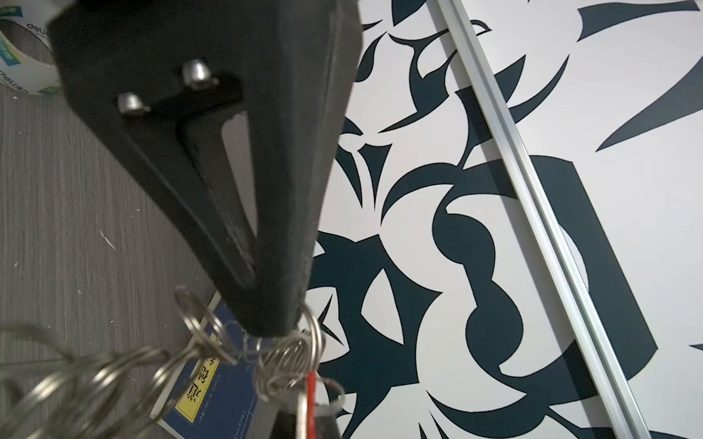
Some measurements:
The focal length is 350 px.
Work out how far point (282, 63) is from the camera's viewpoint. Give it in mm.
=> 63
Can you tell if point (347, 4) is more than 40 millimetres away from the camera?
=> yes
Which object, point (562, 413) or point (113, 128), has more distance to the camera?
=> point (562, 413)
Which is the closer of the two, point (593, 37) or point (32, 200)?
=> point (32, 200)
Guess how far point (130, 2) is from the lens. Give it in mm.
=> 66
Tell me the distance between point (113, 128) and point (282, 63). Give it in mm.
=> 49
